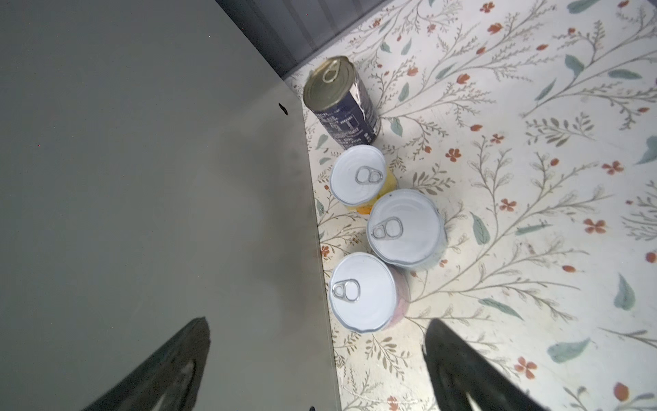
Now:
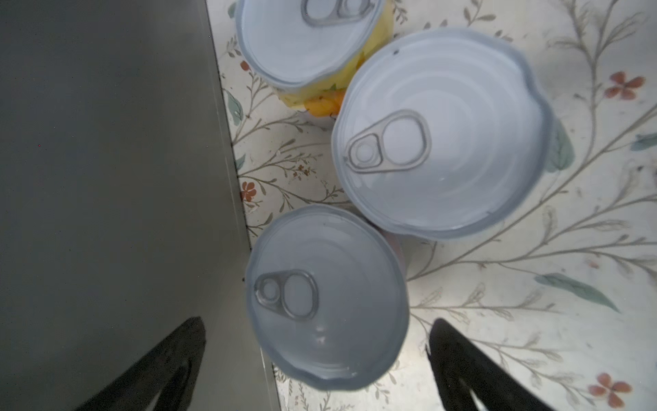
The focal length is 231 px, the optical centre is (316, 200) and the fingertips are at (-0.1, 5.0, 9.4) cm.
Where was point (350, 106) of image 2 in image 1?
[373, 214]
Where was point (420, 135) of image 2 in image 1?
[399, 226]
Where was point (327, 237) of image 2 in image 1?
[364, 265]
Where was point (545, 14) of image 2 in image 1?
[469, 171]
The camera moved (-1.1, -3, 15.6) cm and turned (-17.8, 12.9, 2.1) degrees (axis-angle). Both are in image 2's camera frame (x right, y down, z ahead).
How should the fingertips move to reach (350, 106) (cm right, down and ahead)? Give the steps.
Same point in image 1: (373, 214)
Lens distortion: small, but non-square pixels can throw off triangulation
Depth ≈ 9.8 cm
Right of the camera ≈ 1.4 cm
Down from the camera ≈ -3.7 cm
Offset = (right, down, depth) - fingertips = (1.4, -3.7, 9.8) - (-0.1, 5.0, 9.4) = (1.5, -8.7, 0.4) cm
Would closing now pinch that exact spot? no
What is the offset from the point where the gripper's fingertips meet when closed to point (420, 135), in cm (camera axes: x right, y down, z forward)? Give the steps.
Same point in image 1: (399, 226)
Lens distortion: small
With the camera's turn undone = (399, 226) rotated by (17.8, -12.9, -2.1) degrees = (344, 152)
Disparity in x = 344 - 420 = -76 px
Pixels from centre = 344 - 316 = 28 px
Depth = (focal length · move right - pixels from centre · move ahead) / disparity = (231 · (-1.1) - 28 · 15.6) / (-76) = (-254.1 - 436.8) / (-76) = -690.9 / (-76) = 9.1 cm
Right of the camera ≈ 4.1 cm
Down from the camera ≈ -2.4 cm
Offset = (right, down, depth) - fingertips = (4.1, -2.4, 9.1) - (-0.1, 5.0, 9.4) = (4.2, -7.4, -0.3) cm
Would closing now pinch that exact spot? no
